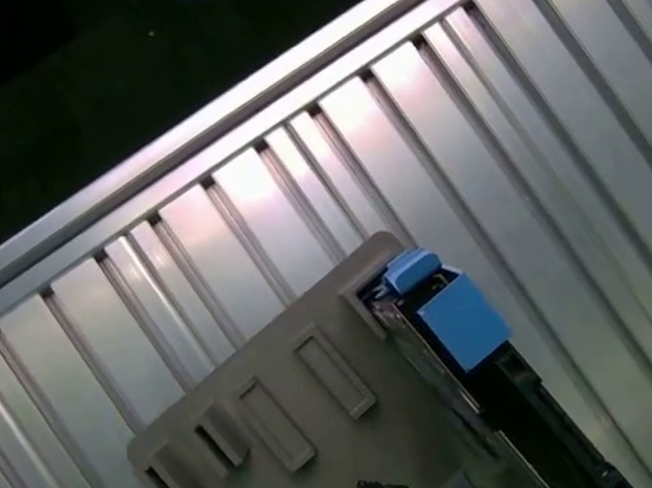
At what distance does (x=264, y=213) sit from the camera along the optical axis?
341mm

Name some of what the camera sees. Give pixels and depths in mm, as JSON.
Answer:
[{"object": "disk", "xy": [516, 410], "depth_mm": 177}, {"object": "holder", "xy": [281, 396], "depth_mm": 321}]

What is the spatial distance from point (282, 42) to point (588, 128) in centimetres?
94.5

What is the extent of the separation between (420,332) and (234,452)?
0.168 metres

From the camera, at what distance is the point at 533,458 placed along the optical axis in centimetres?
17.6

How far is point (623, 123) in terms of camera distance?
342mm

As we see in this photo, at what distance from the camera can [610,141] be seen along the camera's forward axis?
1.118 feet

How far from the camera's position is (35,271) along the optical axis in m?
0.340

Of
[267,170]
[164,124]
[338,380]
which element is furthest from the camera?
[164,124]

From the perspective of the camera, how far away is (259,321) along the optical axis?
334mm

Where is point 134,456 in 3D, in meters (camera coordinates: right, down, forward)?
(-0.114, 0.126, 0.323)

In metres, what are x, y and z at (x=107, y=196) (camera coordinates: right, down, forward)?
(-0.133, -0.028, 0.343)

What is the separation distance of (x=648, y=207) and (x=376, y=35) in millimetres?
202

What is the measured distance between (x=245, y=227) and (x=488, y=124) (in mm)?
164

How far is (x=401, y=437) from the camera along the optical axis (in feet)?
1.046

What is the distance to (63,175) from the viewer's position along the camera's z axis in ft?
3.831

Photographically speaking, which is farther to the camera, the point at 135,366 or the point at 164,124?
the point at 164,124

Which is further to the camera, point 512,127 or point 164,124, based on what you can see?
point 164,124
